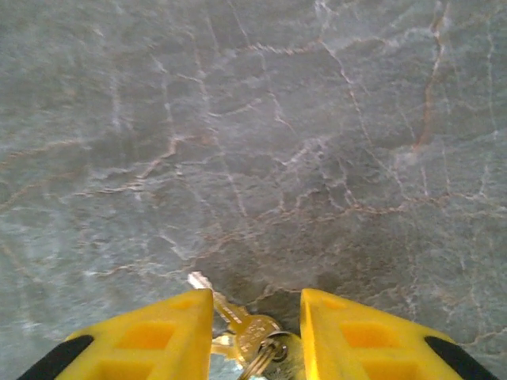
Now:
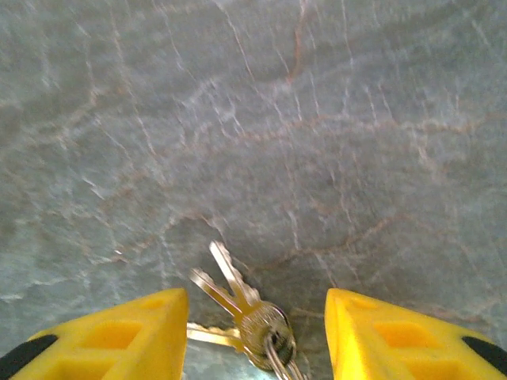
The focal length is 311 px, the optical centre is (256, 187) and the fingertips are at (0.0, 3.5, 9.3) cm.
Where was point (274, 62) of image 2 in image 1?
[397, 125]
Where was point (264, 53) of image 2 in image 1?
[384, 113]
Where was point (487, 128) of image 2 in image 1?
out of view
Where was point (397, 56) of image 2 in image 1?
out of view
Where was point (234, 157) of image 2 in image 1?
[342, 230]
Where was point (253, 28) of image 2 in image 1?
[372, 81]
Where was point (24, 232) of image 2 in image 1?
[94, 285]
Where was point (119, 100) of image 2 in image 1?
[204, 152]
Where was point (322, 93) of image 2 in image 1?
[455, 166]
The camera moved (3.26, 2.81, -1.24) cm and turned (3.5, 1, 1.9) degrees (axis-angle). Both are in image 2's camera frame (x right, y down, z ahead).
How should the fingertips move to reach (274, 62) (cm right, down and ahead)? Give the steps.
Same point in image 1: (397, 125)
Lens distortion: small
Without the rotation = (397, 125) rotated by (-3.5, -1, -1.9) degrees = (387, 140)
Shift in x = 387 − 274 = 113 px
Pixels from centre = 387 − 256 = 131 px
Depth = (focal length × move right − pixels from centre × move ahead) ÷ shift = (311 × 3.26 − 131 × (-1.24)) ÷ 113 = (1013.86 − (-162.44)) ÷ 113 = 1176.3 ÷ 113 = 10.4 cm
Right of the camera = (x − centre x) × depth ÷ focal length = (274 − 256) × 10.4 ÷ 311 = 0.6 cm
Down from the camera = (y − centre y) × depth ÷ focal length = (62 − 187) × 10.4 ÷ 311 = -4.2 cm
From the fingertips = (right, down, depth) − fingertips = (0.6, -4.2, 10.4) − (0.0, 3.5, 9.3) = (0.6, -7.7, 1.1) cm
Between the fingers? no
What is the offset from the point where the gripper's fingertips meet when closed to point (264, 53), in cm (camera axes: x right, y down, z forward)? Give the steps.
Same point in image 1: (384, 113)
Lens distortion: small
Without the rotation = (384, 113) rotated by (-3.5, -1, -1.9) degrees = (374, 129)
Shift in x = 374 − 264 = 110 px
Pixels from centre = 374 − 256 = 118 px
Depth = (focal length × move right − pixels from centre × move ahead) ÷ shift = (311 × 3.26 − 118 × (-1.24)) ÷ 110 = (1013.86 − (-146.32)) ÷ 110 = 1160.18 ÷ 110 = 10.5 cm
Right of the camera = (x − centre x) × depth ÷ focal length = (264 − 256) × 10.5 ÷ 311 = 0.3 cm
Down from the camera = (y − centre y) × depth ÷ focal length = (53 − 187) × 10.5 ÷ 311 = -4.5 cm
From the fingertips = (right, down, depth) − fingertips = (0.3, -4.5, 10.5) − (0.0, 3.5, 9.3) = (0.3, -8.0, 1.2) cm
Between the fingers? no
